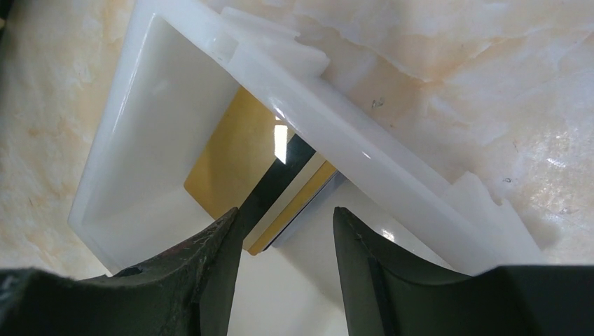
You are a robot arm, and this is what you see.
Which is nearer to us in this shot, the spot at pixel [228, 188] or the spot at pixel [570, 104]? The spot at pixel [570, 104].
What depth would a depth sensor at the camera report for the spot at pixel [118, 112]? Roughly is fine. 5 in.
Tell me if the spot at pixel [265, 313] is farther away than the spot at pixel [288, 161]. Yes.
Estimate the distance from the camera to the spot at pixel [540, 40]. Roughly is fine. 5 in.
